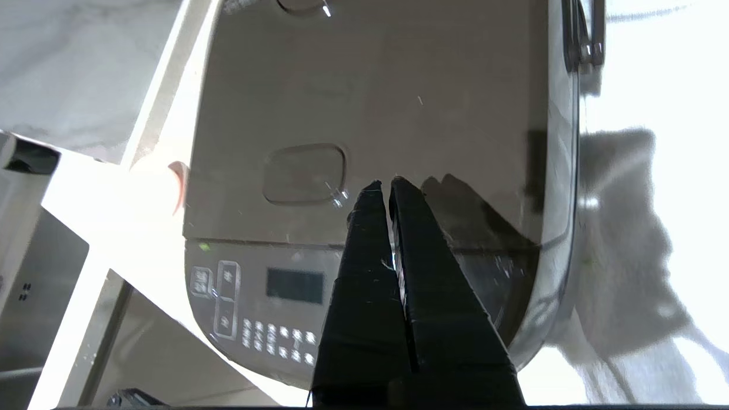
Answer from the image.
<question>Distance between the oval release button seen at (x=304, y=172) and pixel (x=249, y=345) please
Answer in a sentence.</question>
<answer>Between the oval release button seen at (x=304, y=172) and pixel (x=249, y=345), the distance is 4.1 inches.</answer>
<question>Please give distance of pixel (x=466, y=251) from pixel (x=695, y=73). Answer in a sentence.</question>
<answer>Between pixel (x=466, y=251) and pixel (x=695, y=73), the distance is 9.1 inches.</answer>
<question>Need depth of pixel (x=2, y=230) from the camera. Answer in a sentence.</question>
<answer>From the lens, pixel (x=2, y=230) is about 33.9 inches away.</answer>
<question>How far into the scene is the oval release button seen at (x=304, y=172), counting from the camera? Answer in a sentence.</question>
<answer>Seen from the camera, the oval release button seen at (x=304, y=172) lies at a depth of 8.2 inches.</answer>
